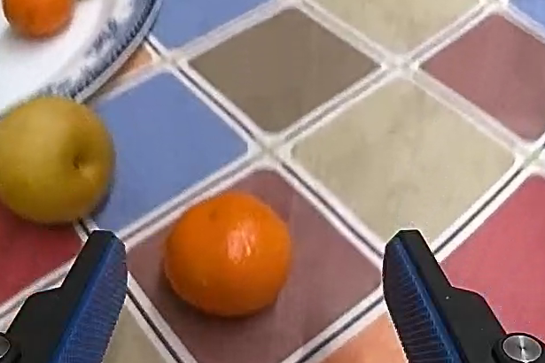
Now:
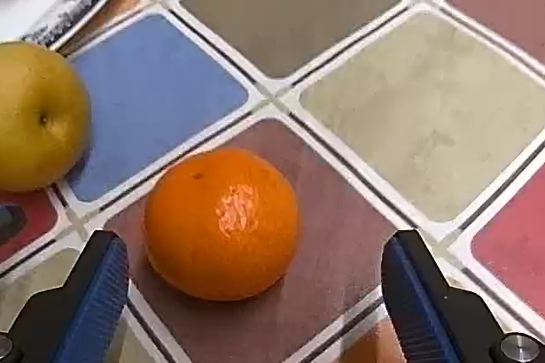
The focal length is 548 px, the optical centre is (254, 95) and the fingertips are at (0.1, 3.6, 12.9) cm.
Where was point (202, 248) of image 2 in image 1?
[213, 271]
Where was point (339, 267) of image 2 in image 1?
[324, 291]
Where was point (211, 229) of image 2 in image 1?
[222, 256]
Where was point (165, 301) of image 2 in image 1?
[179, 315]
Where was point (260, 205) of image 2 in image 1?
[261, 238]
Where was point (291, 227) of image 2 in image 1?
[284, 257]
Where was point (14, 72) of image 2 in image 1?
[54, 123]
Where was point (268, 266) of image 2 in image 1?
[266, 288]
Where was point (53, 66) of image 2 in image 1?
[86, 119]
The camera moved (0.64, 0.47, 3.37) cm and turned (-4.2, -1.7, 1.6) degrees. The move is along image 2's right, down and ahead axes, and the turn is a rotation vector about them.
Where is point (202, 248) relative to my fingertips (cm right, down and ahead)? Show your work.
In image 1: (213, 271)
Lens distortion: small
Without the rotation = (213, 271) rotated by (4.2, 1.7, -1.6) degrees = (234, 228)
Parallax in x = 234 - 202 = 32 px
Pixels from centre = 234 - 254 = -20 px
Depth = (focal length · move right - pixels from centre · move ahead) / parallax = (548 · 0.64 - (-20) · 3.37) / 32 = (350.72 - (-67.4)) / 32 = 418.12 / 32 = 13.1 cm
Right of the camera ≈ -1.3 cm
Down from the camera ≈ 3.8 cm
From the fingertips = (right, down, depth) - fingertips = (-1.3, 3.8, 13.1) - (0.1, 3.6, 12.9) = (-1.4, 0.2, 0.2) cm
Between the fingers? yes
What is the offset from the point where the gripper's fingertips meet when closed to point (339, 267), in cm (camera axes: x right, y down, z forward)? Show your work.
In image 1: (324, 291)
Lens distortion: too large to triangulate
Estimated depth ≈ 14.4 cm
Right of the camera ≈ 2.3 cm
Down from the camera ≈ 4.7 cm
From the fingertips = (right, down, depth) - fingertips = (2.3, 4.7, 14.4) - (0.1, 3.6, 12.9) = (2.2, 1.1, 1.5) cm
Between the fingers? maybe
